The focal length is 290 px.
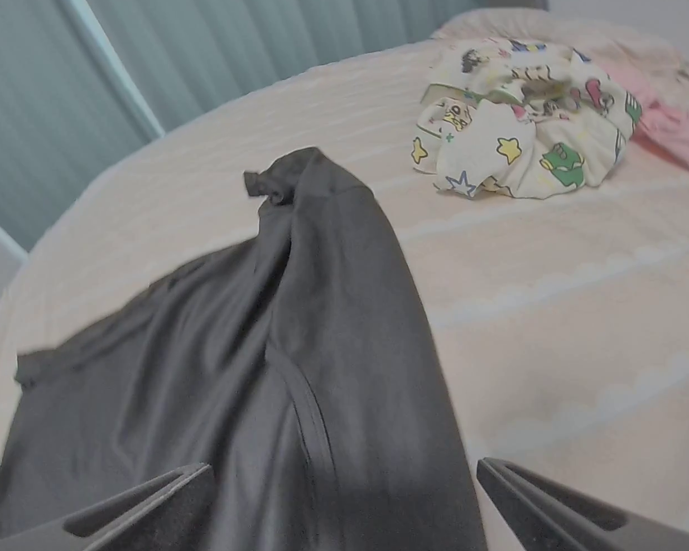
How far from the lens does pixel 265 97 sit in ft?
2.47

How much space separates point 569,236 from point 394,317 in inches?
5.70

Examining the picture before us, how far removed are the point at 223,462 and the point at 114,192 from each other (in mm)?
835

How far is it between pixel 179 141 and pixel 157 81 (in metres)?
0.77

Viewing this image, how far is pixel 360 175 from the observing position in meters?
0.29

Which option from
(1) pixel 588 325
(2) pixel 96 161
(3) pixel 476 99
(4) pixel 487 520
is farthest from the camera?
(2) pixel 96 161

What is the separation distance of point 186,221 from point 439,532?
39.4 cm

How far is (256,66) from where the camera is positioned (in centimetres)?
116.8

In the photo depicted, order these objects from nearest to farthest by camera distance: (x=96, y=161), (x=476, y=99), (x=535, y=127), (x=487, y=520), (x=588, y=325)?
(x=487, y=520) < (x=588, y=325) < (x=535, y=127) < (x=476, y=99) < (x=96, y=161)

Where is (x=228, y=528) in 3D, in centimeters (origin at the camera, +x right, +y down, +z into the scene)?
(-5.8, 12.3, 10.3)

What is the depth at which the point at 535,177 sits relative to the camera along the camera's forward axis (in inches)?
8.26

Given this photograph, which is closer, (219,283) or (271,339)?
(271,339)

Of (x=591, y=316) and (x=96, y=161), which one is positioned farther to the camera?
(x=96, y=161)

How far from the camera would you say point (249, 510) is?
109 mm

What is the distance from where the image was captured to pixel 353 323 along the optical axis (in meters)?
0.17

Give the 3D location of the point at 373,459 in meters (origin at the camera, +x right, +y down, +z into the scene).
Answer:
(0.014, 0.085, 0.117)

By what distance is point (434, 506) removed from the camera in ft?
0.32

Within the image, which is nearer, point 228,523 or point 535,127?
point 228,523

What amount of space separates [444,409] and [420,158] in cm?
21.5

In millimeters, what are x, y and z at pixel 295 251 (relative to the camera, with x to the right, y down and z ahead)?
(-35, -17, 208)

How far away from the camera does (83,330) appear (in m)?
0.25

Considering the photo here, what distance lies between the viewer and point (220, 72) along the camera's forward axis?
3.789ft

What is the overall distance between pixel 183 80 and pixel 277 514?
1635mm
